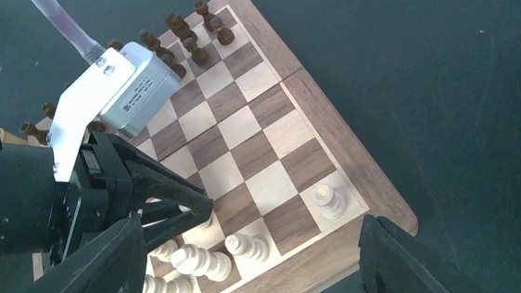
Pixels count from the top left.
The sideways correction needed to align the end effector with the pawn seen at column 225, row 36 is 0.023 m to the left.
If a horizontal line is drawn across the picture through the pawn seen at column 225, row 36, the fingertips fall below it.
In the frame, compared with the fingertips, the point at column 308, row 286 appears lower.
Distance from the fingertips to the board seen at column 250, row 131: 0.192 m.
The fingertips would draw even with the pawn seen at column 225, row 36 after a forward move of 0.262 m.
